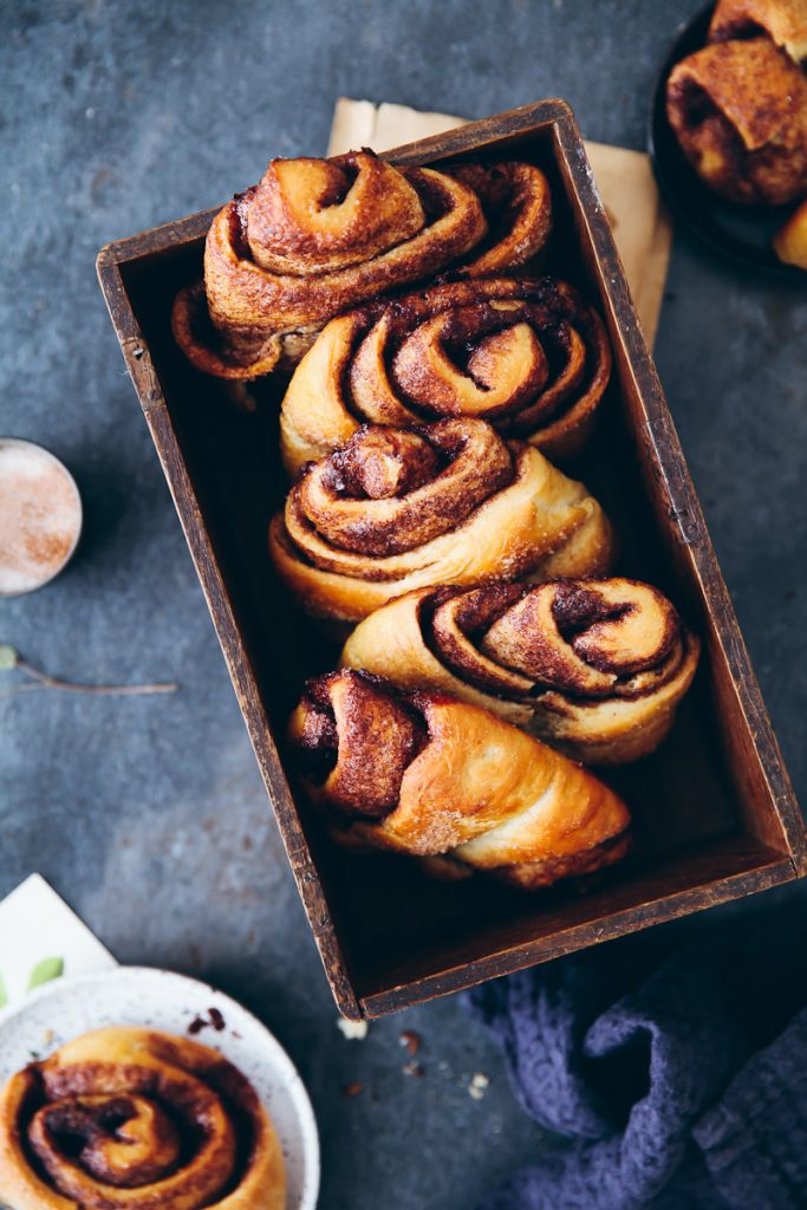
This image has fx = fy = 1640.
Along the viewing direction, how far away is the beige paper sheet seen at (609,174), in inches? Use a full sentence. The camera is separated from the beige paper sheet seen at (609,174) by 22.5 inches.
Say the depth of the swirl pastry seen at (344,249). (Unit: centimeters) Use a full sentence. The distance from the camera to the swirl pastry seen at (344,249) is 45.2 centimeters.
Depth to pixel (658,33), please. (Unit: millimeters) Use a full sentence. Relative to the camera, pixel (658,33) sits at a depth of 581 millimeters.
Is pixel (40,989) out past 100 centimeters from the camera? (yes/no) no
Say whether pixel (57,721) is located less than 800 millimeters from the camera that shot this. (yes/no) yes
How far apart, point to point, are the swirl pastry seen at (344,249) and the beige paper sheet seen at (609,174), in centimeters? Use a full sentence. As the crow flies, the swirl pastry seen at (344,249) to the beige paper sheet seen at (609,174) is 15.8 centimeters.
